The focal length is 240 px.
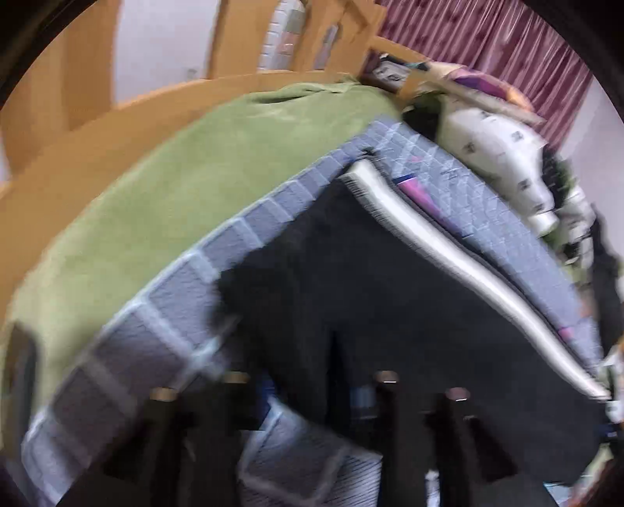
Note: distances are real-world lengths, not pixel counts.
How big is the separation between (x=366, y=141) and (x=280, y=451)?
1.083 ft

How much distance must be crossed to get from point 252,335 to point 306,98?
38.4 cm

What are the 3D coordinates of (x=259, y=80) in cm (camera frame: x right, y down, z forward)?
(-7.4, -29.1, 27.6)

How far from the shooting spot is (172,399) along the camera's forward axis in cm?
6.2

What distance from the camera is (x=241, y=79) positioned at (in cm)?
24.2

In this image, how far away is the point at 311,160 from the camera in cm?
19.4

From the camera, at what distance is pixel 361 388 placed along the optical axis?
79 millimetres

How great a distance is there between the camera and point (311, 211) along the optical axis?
0.522ft

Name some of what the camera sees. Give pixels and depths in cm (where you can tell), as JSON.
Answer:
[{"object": "black pants", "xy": [351, 296], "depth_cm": 14.3}, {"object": "green blanket", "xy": [175, 171]}, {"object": "grey checked sheet", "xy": [163, 312]}]

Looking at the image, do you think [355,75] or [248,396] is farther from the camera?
[355,75]

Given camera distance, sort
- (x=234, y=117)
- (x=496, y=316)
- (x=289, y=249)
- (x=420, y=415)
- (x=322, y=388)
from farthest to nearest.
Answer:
(x=234, y=117)
(x=496, y=316)
(x=289, y=249)
(x=322, y=388)
(x=420, y=415)

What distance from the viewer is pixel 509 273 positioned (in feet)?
0.733

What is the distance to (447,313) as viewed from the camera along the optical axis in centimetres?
15.7

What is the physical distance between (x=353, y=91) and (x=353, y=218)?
66.6cm

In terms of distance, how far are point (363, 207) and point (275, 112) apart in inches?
6.97

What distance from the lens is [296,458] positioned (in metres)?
0.089

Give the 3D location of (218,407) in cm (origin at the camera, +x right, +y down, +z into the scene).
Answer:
(-2.8, 4.3, 6.3)

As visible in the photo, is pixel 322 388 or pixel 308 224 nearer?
pixel 322 388
